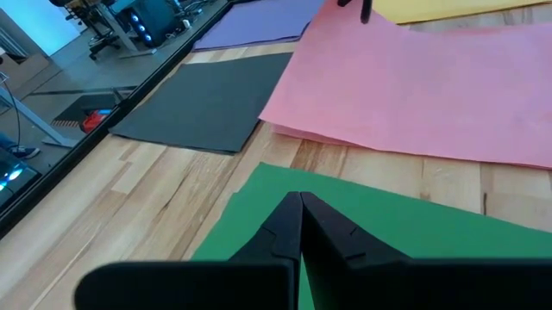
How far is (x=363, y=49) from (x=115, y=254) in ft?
1.386

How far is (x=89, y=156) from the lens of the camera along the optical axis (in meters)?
0.496

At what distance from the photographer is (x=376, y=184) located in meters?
0.268

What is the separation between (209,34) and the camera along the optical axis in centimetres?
71.7

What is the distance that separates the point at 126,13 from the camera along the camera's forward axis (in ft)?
9.662

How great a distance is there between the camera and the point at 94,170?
456 millimetres

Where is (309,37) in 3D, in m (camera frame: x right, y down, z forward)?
(0.046, -0.178, 0.409)

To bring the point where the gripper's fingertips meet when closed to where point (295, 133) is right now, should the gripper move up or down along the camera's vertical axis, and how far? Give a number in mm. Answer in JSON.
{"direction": "up", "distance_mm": 50}

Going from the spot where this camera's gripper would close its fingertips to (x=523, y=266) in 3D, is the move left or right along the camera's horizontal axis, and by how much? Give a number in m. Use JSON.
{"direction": "right", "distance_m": 0.022}

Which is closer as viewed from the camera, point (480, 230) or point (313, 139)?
point (480, 230)

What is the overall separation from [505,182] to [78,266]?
445mm

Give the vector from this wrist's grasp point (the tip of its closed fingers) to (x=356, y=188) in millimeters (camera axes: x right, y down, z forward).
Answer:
(66, 10, 163)

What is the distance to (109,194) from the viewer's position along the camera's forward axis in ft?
1.314

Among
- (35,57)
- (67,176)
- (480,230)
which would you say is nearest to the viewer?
(480,230)

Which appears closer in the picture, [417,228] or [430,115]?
[417,228]

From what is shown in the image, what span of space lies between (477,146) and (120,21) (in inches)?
145.43

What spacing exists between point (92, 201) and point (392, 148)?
1.343ft

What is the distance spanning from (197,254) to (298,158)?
0.494 feet

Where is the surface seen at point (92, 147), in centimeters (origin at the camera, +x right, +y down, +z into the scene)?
(-34.3, -2.0, 51.3)

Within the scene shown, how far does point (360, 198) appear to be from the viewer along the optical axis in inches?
10.36

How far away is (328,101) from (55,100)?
3.801 metres

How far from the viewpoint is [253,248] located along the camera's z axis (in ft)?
0.209

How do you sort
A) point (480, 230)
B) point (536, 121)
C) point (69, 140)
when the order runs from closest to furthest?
point (480, 230) → point (536, 121) → point (69, 140)

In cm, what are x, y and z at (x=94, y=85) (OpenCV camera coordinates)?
(-199.8, -79.3, 301.2)

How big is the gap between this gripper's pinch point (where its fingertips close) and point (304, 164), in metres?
0.208

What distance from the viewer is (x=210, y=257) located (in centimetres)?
27.5

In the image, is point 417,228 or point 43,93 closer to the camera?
point 417,228
